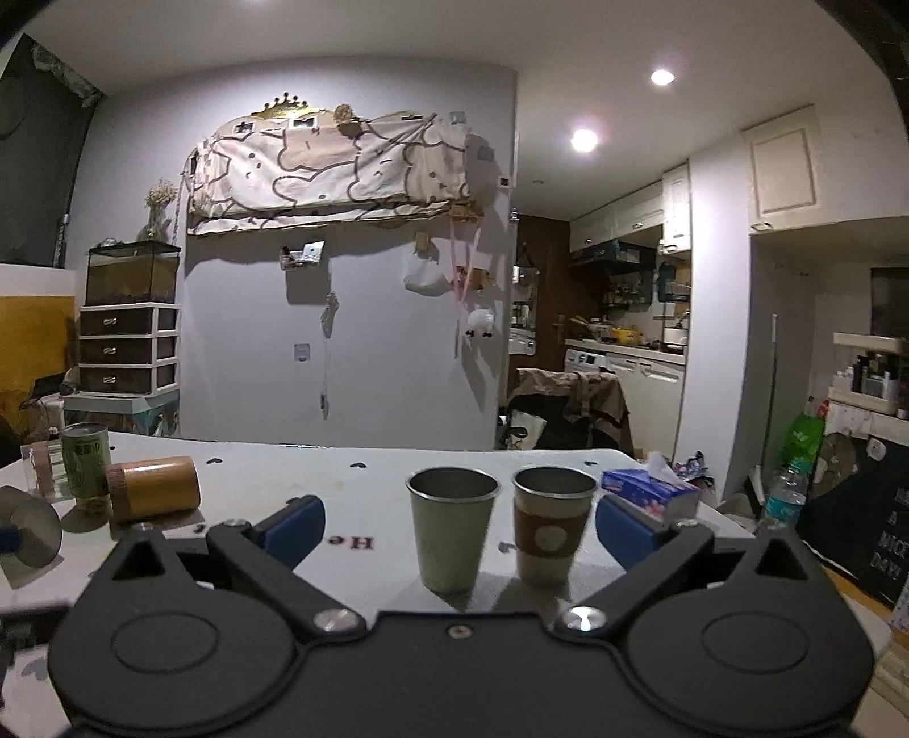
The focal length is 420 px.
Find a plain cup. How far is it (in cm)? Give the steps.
Pixel: (462, 503)
Opposite edges: (415, 534), (489, 523)
Apparent size = √((489 − 415)² + (534 − 523)²) = 75 px
Actual size ≈ 6.4 cm
Distance = focal length × actual size ÷ apparent size = 420 × 6.4 ÷ 75 = 35.8 cm
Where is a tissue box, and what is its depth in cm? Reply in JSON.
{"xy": [664, 500], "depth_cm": 44.6}
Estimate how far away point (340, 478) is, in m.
0.610
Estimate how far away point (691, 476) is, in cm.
164.8
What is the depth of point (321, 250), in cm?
120.5
